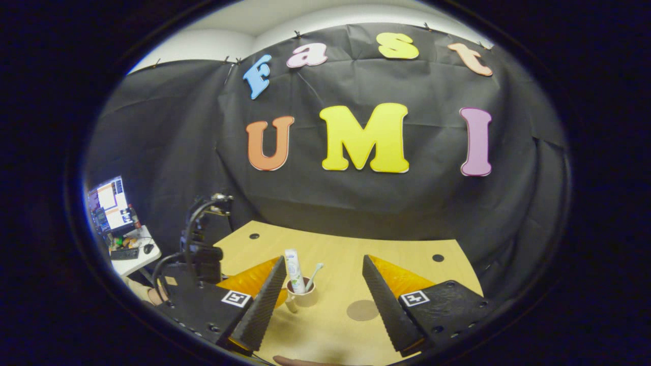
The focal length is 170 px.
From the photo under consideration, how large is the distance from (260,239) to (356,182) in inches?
22.74

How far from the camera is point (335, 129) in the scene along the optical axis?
669mm

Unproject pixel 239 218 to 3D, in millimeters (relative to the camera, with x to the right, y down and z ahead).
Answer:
(-586, 240, 977)

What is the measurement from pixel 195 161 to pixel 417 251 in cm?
141.1

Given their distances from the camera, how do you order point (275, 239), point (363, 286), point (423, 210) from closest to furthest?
point (363, 286) → point (423, 210) → point (275, 239)

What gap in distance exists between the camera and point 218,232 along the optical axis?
0.96 metres

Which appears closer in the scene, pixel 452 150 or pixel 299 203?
pixel 452 150

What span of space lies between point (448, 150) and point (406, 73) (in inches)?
16.38

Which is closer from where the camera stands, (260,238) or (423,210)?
(423,210)

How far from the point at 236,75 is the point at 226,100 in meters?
0.25

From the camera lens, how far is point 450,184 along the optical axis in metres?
0.51

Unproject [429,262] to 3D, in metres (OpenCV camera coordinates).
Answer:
(0.411, 0.338, 0.491)

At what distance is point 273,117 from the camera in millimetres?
783

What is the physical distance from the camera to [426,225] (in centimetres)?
60.6

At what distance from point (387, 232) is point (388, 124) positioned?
1.731 feet

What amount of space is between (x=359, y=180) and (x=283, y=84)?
2.386ft

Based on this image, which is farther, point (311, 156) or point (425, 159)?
point (311, 156)

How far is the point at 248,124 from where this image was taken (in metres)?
0.86

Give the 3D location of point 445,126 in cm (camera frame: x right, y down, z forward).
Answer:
(46.2, -26.6, 46.5)

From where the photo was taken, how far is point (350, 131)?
0.65 metres

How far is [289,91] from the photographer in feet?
2.36

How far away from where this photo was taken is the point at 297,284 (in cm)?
33.9

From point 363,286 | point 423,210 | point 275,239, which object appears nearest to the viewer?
point 363,286
